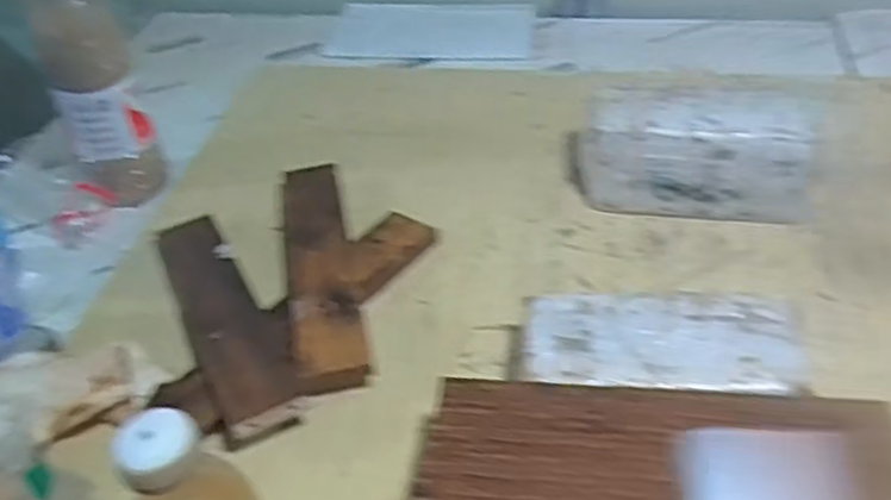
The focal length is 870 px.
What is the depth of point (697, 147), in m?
0.818
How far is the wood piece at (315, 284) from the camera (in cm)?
81.2
